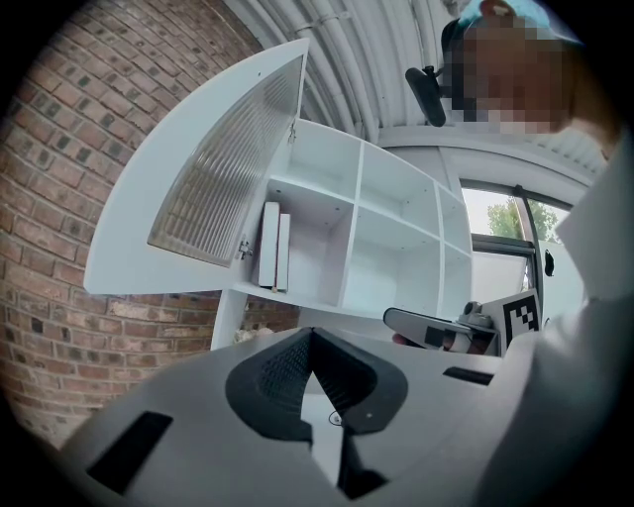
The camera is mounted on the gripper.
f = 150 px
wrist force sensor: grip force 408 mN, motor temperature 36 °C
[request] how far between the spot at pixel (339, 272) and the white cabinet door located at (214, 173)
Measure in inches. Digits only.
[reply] 14.3
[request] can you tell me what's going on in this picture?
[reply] a gripper with black fingers is in front of an open white cabinet by a brick wall, with a person whose face is blurred off to the upper right.
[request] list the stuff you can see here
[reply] white cabinet, two slim white upright items, brick wall, black gripper fingers, black and white marker, person, window, ceiling pipes
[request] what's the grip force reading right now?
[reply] the grip force is reading 408 mN.
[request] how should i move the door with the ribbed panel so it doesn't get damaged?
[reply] swing it slowly on its hinges
